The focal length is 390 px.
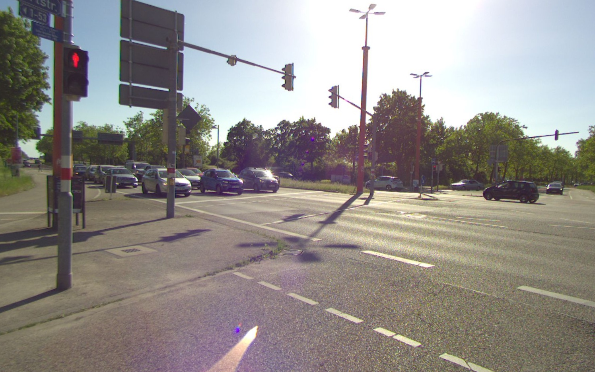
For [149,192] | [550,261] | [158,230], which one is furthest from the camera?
[149,192]

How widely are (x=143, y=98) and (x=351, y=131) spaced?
53.1 meters

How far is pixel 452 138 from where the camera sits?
2475 inches

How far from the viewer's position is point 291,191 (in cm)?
2681

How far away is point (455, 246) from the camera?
861cm

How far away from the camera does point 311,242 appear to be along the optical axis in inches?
340

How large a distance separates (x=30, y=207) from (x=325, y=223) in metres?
11.0

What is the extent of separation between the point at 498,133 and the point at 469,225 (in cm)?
5256

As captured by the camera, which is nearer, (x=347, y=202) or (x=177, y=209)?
(x=177, y=209)

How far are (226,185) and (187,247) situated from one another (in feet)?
52.0

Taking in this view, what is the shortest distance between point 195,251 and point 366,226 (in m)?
5.60

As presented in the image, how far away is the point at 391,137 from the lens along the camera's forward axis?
2303 inches

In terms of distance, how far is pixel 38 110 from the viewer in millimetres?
33909

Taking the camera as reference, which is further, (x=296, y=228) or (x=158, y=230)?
(x=296, y=228)

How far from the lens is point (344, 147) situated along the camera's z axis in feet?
210

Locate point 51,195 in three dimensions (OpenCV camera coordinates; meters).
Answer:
(-6.05, 0.23, 9.61)

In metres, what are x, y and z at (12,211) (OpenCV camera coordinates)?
(-9.42, 0.80, 12.86)

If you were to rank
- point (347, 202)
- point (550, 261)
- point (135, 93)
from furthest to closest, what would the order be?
point (347, 202) → point (135, 93) → point (550, 261)

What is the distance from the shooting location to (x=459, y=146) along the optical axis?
200 ft

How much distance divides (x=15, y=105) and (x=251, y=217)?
26875 mm

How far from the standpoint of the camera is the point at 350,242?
8.91 meters

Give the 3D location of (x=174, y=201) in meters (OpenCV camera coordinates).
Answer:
(-5.60, 0.67, 17.85)

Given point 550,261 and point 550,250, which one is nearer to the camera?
point 550,261
